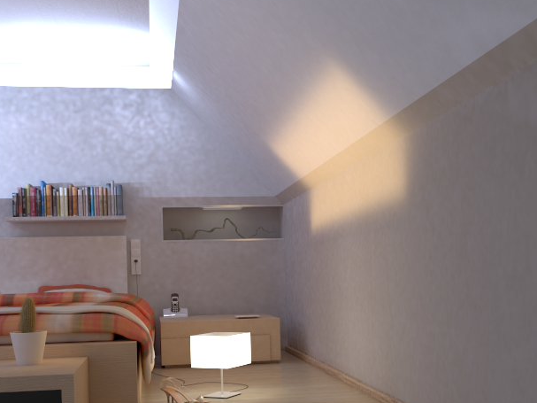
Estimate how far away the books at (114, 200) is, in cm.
631.0
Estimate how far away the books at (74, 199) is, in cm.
625.4
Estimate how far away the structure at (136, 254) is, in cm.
644.7
